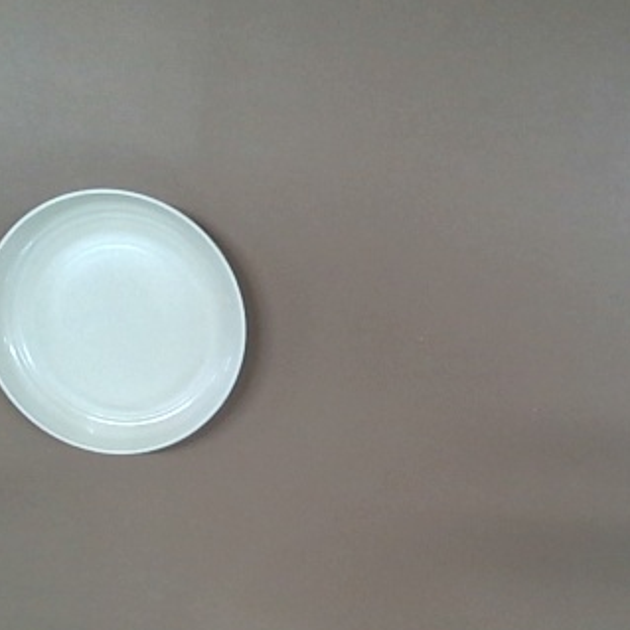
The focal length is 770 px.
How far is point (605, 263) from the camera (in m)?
0.59
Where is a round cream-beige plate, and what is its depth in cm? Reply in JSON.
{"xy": [113, 322], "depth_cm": 59.1}
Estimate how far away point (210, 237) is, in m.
0.58
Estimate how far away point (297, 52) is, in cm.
54.9
